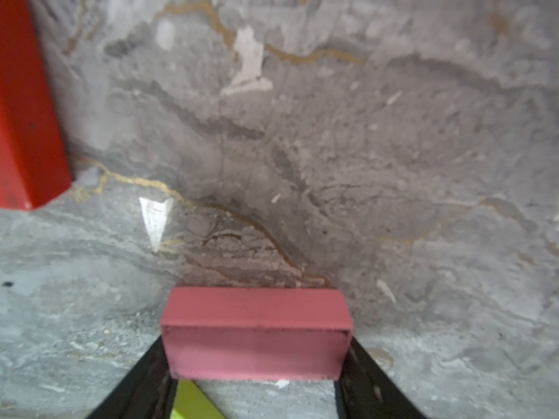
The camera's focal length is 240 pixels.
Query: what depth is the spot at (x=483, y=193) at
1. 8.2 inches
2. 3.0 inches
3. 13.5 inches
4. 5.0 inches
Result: 2
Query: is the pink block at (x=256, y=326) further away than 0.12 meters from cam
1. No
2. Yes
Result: 1
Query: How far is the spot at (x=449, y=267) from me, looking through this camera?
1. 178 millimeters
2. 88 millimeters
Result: 2
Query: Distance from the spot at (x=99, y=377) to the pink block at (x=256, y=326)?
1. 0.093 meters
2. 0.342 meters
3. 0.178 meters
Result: 1
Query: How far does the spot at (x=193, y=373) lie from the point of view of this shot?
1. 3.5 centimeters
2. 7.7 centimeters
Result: 2
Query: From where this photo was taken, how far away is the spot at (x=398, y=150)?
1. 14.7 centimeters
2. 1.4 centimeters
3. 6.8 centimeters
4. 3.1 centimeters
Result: 3
